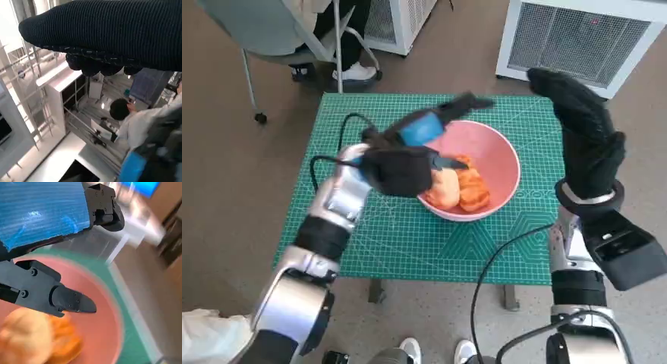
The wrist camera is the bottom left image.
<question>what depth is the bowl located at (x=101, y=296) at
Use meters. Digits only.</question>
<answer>0.276</answer>
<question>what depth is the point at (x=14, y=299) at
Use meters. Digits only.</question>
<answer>0.078</answer>
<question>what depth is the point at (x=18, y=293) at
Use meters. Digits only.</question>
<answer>0.078</answer>
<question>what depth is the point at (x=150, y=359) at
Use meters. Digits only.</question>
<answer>0.381</answer>
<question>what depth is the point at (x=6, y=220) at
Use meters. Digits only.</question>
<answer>0.053</answer>
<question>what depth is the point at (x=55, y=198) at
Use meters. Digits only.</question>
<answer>0.066</answer>
